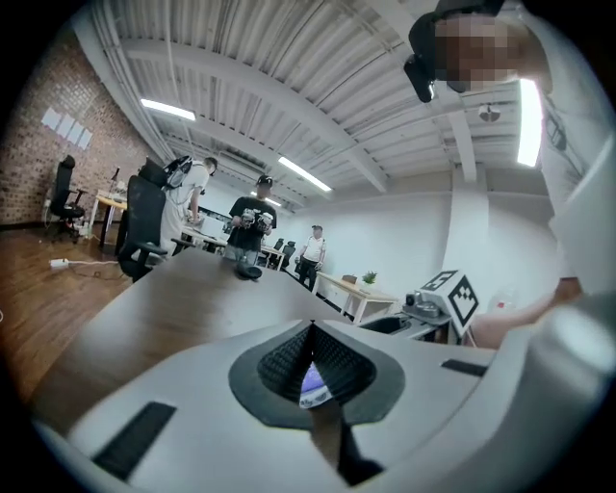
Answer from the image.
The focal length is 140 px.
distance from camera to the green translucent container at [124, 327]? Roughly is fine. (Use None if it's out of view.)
None

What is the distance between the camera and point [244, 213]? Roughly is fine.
I'd estimate 1.1 metres.

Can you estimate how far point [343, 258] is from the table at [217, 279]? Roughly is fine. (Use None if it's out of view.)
They're about 2.9 metres apart.

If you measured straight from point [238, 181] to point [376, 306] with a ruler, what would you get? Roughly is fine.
Around 5.9 metres, point to point.

